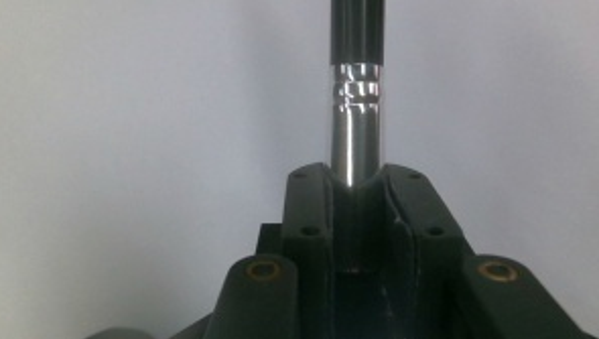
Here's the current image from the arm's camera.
Input: camera to the brush seen at 356,31 distance pls
Output: About 9.1 cm.
Input: Give me the range from the camera to the surface at 29,165.
Output: About 17.1 cm.
Input: Compute the depth of the surface at 200,220 in camera coordinates.
Output: About 16.2 cm.
Input: Need depth of the surface at 141,63 from the camera.
Output: About 18.5 cm.
Input: For this image, determine the depth of the surface at 451,74.
Output: About 18.0 cm.
Input: how far between the surface at 210,183 and the brush seen at 356,31
Output: About 9.4 cm.
Input: Please estimate how far the surface at 200,220 lies from the surface at 451,74.
Output: About 11.6 cm.
